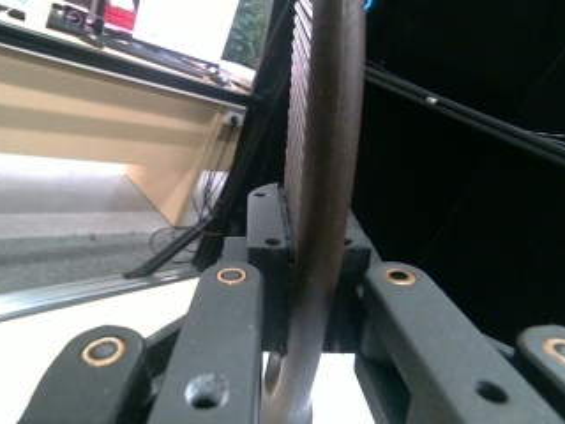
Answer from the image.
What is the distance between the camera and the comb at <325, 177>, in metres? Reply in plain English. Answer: Looking through the camera, the comb at <325, 177> is about 0.068 m away.
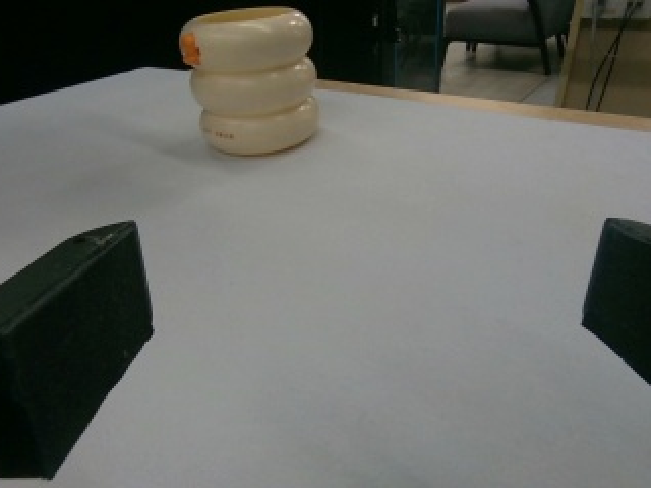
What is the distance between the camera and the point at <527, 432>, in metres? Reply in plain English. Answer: Looking through the camera, the point at <527, 432> is about 0.146 m away.
